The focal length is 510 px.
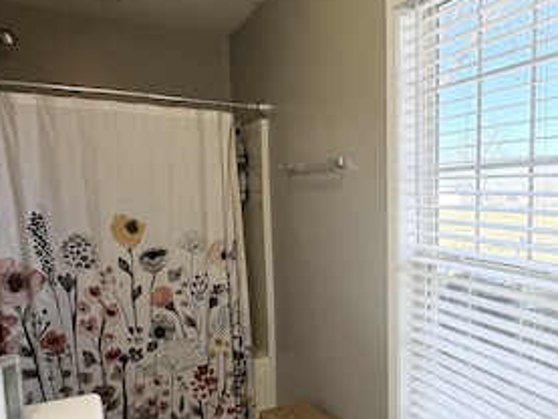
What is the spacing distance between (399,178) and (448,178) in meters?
0.21

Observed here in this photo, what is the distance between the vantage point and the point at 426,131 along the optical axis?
1.68 metres

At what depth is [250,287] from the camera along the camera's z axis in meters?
3.50

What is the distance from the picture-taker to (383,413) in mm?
1904

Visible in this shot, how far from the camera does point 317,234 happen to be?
2.46m

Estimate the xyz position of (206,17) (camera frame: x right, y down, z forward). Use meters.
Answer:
(-0.36, -1.11, 3.38)

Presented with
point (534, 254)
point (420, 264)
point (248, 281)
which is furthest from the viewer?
point (248, 281)

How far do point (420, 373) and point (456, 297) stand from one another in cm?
36

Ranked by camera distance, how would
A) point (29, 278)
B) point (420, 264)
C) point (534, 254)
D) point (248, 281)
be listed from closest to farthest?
point (534, 254), point (420, 264), point (29, 278), point (248, 281)

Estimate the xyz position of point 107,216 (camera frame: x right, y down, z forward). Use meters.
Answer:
(-0.82, 0.06, 3.01)

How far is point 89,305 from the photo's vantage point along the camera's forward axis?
2.99 meters

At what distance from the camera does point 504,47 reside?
1323 mm

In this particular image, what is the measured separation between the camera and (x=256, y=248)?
335cm

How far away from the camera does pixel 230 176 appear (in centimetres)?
315

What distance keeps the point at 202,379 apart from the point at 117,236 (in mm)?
918

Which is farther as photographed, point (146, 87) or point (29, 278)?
point (146, 87)

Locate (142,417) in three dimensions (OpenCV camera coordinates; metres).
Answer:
(-0.70, 1.16, 3.03)

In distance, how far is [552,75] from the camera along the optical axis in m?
1.16

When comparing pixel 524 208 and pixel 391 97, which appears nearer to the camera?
pixel 524 208

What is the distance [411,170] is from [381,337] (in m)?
0.65

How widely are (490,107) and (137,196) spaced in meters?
2.11

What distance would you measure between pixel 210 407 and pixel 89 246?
1104 millimetres

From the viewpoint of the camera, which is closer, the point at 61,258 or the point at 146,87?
the point at 61,258
